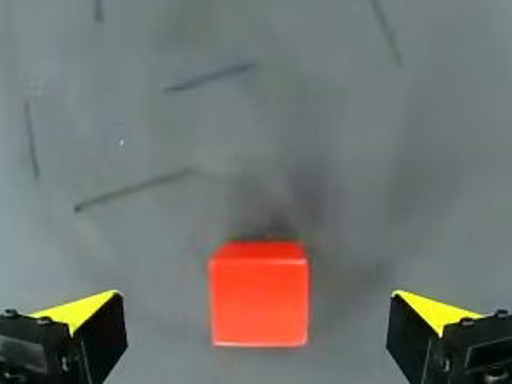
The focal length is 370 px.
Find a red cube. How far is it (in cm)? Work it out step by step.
Location: (261, 294)
Endpoints: (210, 293), (309, 293)
Apparent span = 309 - 210 = 99 px
True span ≈ 3.1 cm
Distance from the camera = focal length * true span / apparent span = 370 * 3.1 / 99 = 11.6 cm
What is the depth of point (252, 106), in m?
0.139
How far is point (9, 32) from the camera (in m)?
0.141
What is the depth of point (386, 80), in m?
0.138
